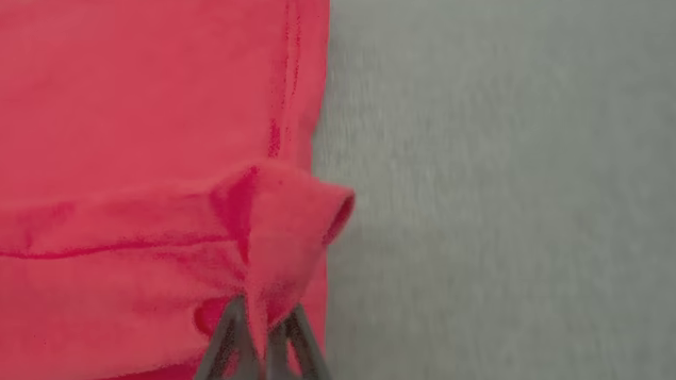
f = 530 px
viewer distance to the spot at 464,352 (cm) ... 16
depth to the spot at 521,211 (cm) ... 19
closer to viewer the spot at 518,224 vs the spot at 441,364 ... spot at 441,364
